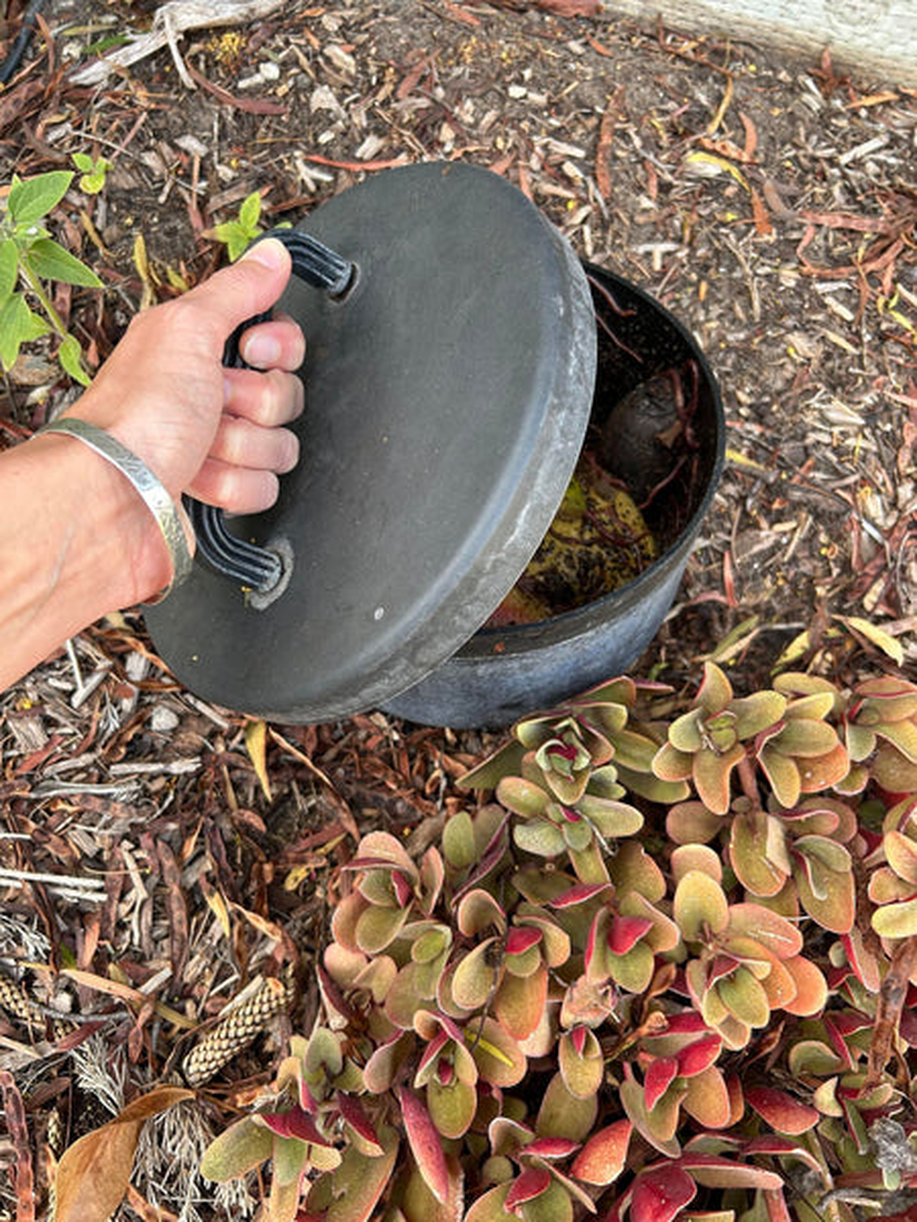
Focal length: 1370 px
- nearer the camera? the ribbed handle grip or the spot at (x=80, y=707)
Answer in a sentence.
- Pretty sure it's the ribbed handle grip.
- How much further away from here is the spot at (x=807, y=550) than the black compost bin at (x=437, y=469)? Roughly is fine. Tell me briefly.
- by 25 cm
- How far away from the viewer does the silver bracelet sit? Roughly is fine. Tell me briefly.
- Looks like 57 cm.
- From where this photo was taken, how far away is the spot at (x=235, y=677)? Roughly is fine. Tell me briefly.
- Roughly 61 cm from the viewpoint.
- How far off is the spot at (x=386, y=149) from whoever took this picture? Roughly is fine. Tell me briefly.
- Depth: 84 cm.
